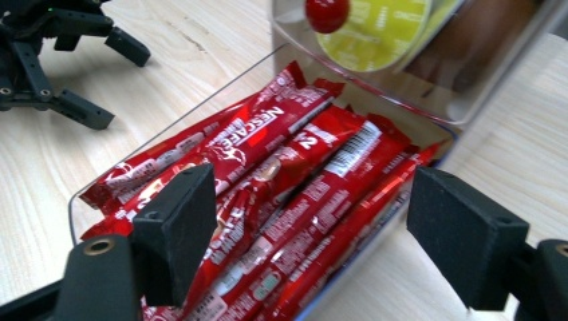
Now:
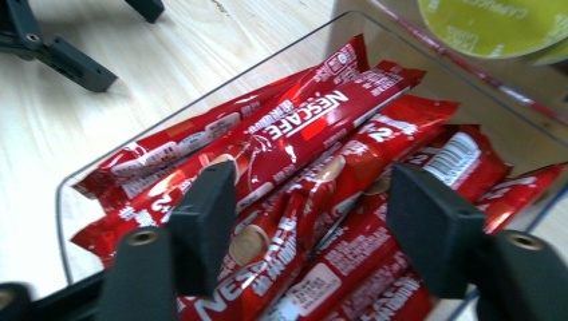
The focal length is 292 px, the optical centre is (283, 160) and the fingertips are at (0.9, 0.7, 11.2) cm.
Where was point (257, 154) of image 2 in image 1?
[214, 161]
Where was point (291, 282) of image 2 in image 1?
[240, 253]
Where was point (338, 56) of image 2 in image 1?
[277, 80]
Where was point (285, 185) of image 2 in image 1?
[239, 182]
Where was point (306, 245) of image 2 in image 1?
[253, 226]
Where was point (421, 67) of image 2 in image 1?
[341, 81]
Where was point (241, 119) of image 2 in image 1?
[205, 136]
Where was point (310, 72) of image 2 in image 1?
[256, 95]
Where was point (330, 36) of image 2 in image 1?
[275, 63]
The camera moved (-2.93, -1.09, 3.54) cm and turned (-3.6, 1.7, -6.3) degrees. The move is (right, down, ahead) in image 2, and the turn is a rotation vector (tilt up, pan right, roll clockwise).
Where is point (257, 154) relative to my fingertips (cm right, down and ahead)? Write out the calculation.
Same point in image 1: (214, 161)
Lens distortion: small
Without the rotation = (214, 161) rotated by (3.6, -1.7, 6.3) degrees = (206, 134)
Shift in x = 206 - 257 = -51 px
Pixels from centre = 206 - 283 = -77 px
Depth = (focal length * move right - pixels from centre * move ahead) / shift = (292 * (-2.93) - (-77) * 3.54) / (-51) = (-855.56 - (-272.58)) / (-51) = -582.98 / (-51) = 11.4 cm
Right of the camera = (x - centre x) * depth / focal length = (257 - 283) * 11.4 / 292 = -1.0 cm
Down from the camera = (y - centre y) * depth / focal length = (154 - 160) * 11.4 / 292 = -0.2 cm
Offset = (right, down, depth) - fingertips = (-1.0, -0.2, 11.4) - (0.9, 0.7, 11.2) = (-1.9, -0.9, 0.2) cm
Between the fingers? yes
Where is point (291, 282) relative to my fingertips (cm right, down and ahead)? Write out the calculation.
Same point in image 1: (240, 253)
Lens distortion: small
Without the rotation = (240, 253) rotated by (3.6, -1.7, 6.3) degrees = (223, 228)
Shift in x = 223 - 291 = -68 px
Pixels from centre = 223 - 283 = -60 px
Depth = (focal length * move right - pixels from centre * move ahead) / shift = (292 * (-2.93) - (-60) * 3.54) / (-68) = (-855.56 - (-212.4)) / (-68) = -643.16 / (-68) = 9.5 cm
Right of the camera = (x - centre x) * depth / focal length = (291 - 283) * 9.5 / 292 = 0.3 cm
Down from the camera = (y - centre y) * depth / focal length = (282 - 160) * 9.5 / 292 = 4.0 cm
Offset = (right, down, depth) - fingertips = (0.3, 4.0, 9.5) - (0.9, 0.7, 11.2) = (-0.6, 3.3, -1.7) cm
Between the fingers? no
